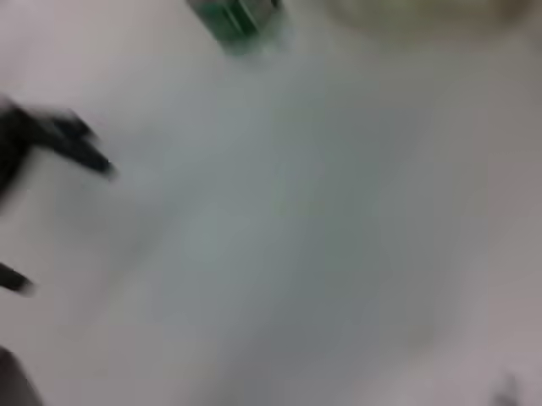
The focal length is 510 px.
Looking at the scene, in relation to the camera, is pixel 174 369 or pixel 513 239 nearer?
pixel 513 239

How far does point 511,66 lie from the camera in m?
0.33

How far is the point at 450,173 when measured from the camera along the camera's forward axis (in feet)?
1.03

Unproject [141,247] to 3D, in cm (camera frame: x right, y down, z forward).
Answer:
(-10.3, 3.3, 39.0)

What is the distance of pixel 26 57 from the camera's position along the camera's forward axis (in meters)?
0.57

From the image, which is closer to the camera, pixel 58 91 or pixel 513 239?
pixel 513 239

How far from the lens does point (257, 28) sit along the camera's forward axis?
1.221 ft

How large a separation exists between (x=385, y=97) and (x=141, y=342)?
0.786 ft

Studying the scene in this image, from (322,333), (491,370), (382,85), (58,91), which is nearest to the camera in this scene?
(491,370)

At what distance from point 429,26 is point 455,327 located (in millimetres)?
213

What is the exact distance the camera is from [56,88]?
52.4cm

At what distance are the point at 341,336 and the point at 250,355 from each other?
0.197ft

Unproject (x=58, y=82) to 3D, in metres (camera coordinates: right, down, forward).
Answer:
(-0.222, -0.124, 0.527)

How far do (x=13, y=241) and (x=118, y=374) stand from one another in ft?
0.58

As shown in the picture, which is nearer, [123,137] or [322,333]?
[322,333]

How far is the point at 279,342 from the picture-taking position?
315 mm

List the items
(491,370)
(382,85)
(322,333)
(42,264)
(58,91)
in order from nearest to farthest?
(491,370)
(322,333)
(382,85)
(42,264)
(58,91)

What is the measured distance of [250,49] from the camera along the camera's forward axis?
0.39m

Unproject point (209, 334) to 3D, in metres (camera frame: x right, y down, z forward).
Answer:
(-0.044, 0.086, 0.337)

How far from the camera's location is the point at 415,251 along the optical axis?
303mm

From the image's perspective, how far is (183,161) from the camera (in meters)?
0.41

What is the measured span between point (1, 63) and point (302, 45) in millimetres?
383

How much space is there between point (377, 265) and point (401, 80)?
0.13 meters
